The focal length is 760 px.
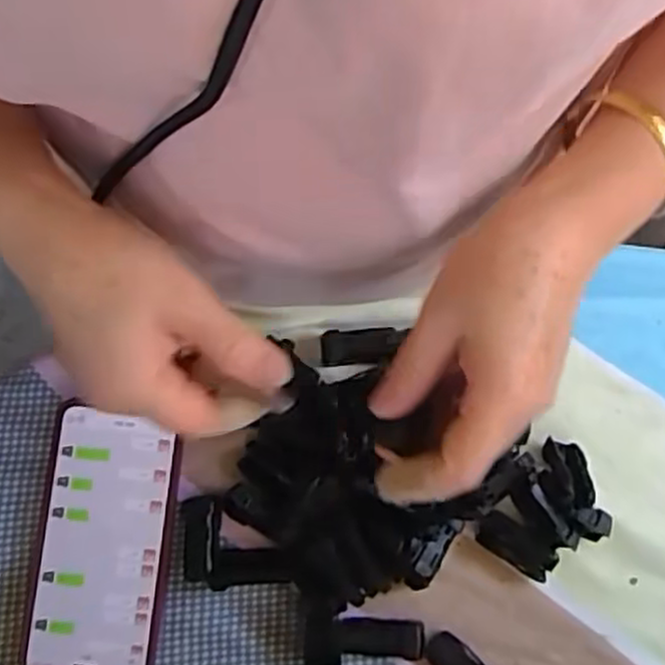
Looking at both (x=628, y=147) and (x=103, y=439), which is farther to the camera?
(x=103, y=439)

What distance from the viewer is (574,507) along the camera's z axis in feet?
1.383

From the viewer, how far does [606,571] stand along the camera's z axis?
17.46 inches

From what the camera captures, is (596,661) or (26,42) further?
(596,661)

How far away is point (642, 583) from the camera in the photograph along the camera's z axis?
0.444m

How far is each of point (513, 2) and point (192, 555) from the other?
357 millimetres

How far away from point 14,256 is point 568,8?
21.7 centimetres

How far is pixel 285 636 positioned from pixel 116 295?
25.5cm

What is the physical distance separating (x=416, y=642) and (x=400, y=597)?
0.025 metres

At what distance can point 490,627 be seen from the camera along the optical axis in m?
0.444

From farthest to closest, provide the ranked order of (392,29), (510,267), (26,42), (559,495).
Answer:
(559,495), (510,267), (26,42), (392,29)

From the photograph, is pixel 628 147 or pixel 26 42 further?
pixel 628 147

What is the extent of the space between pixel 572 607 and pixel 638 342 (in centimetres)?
16.2

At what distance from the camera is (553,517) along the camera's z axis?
42.9 centimetres

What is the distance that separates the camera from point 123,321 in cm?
29.0

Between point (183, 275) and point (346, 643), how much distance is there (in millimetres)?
251

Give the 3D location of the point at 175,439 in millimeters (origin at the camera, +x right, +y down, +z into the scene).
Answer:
(-94, 64, 458)

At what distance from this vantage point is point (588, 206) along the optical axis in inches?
11.30

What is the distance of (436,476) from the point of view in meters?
0.298

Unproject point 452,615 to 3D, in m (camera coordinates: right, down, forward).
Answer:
(0.070, 0.164, 0.444)

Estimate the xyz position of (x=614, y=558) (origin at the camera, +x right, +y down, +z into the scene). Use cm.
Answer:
(16.5, 13.2, 44.5)

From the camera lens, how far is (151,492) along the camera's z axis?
17.75 inches

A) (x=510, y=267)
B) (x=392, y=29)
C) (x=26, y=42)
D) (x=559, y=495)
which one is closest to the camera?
(x=392, y=29)
